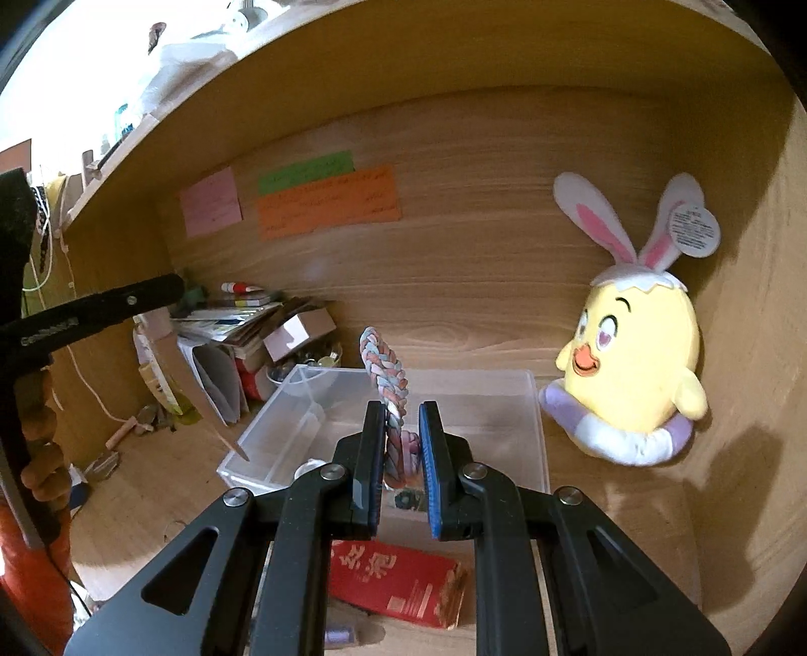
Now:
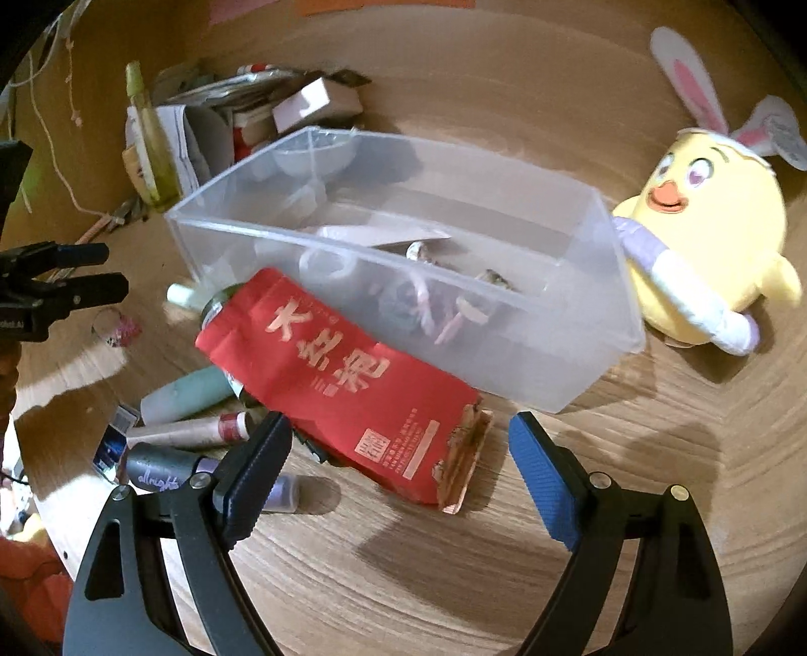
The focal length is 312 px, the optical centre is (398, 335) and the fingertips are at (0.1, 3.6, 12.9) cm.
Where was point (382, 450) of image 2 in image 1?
[402, 605]
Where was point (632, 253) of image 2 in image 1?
[559, 425]
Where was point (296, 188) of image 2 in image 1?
[301, 413]
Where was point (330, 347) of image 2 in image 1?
[359, 555]
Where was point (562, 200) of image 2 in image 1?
[504, 387]
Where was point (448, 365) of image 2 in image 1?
[432, 548]
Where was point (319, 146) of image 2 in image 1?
[310, 377]
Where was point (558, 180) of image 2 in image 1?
[499, 374]
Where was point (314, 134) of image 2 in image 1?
[305, 372]
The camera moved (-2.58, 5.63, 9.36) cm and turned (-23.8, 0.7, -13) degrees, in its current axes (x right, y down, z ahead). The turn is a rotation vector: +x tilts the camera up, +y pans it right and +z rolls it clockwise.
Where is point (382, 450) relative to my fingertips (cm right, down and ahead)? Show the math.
Match in image 1: (402, 605)
Lens distortion: too large to triangulate
Depth ≈ 11.4 cm
Right of the camera ≈ -0.6 cm
Down from the camera ≈ 4.4 cm
From the fingertips = (right, down, depth) − fingertips = (-0.6, 4.4, 11.4) − (0.1, 3.6, 12.9) = (-0.7, 0.8, -1.5) cm
Between the fingers? yes
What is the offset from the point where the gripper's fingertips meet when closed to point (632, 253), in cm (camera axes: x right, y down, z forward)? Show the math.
Match in image 1: (559, 425)
Lens distortion: too large to triangulate
Depth ≈ 15.4 cm
Right of the camera ≈ 15.1 cm
Down from the camera ≈ -5.3 cm
From the fingertips = (right, down, depth) − fingertips = (15.1, -5.3, 15.4) − (0.1, 3.6, 12.9) = (15.0, -8.9, 2.5) cm
Between the fingers? no
